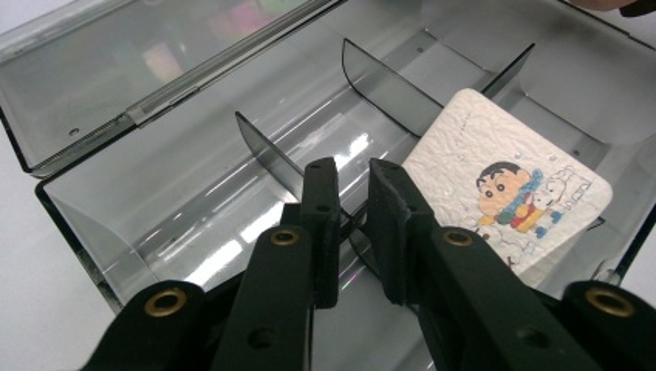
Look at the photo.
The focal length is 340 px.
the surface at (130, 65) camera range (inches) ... 6.6
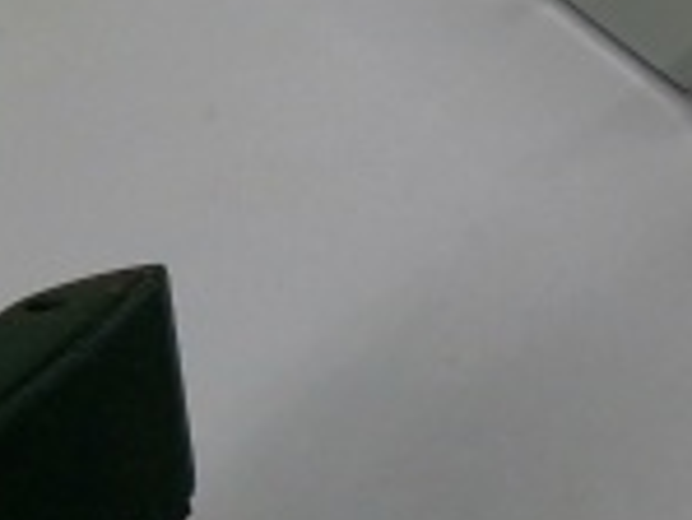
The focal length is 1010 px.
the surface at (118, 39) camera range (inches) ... 9.0
